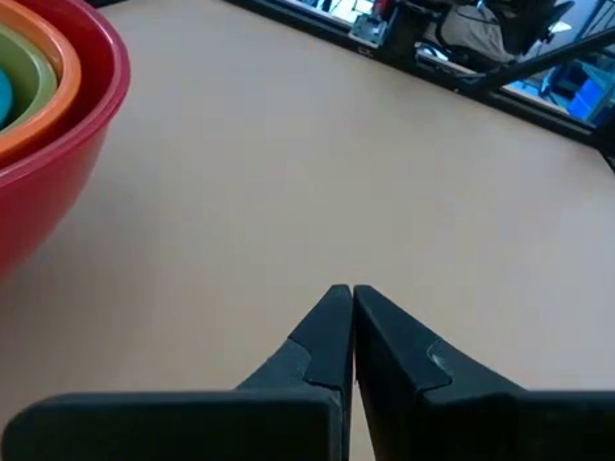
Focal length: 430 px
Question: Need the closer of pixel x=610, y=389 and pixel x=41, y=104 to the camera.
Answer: pixel x=41, y=104

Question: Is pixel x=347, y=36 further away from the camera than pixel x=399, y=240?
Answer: yes

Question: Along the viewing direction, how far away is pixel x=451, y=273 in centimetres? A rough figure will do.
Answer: 33 centimeters

